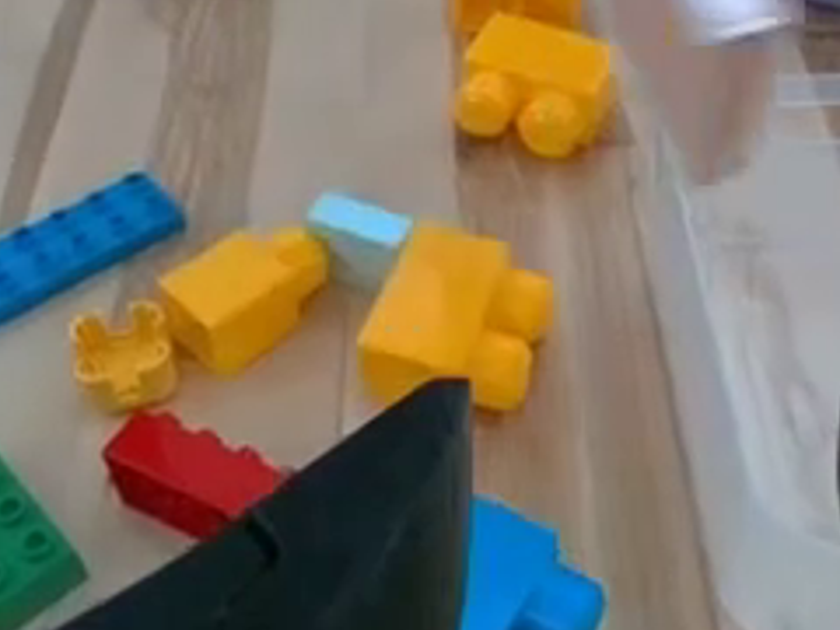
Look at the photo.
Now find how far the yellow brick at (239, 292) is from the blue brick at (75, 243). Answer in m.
0.085 metres
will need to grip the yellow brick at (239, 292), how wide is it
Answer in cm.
4.3 centimetres
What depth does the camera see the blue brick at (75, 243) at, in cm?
44.7 centimetres
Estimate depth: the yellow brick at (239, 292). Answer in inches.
16.2 inches
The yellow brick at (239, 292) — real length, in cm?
6.2 centimetres
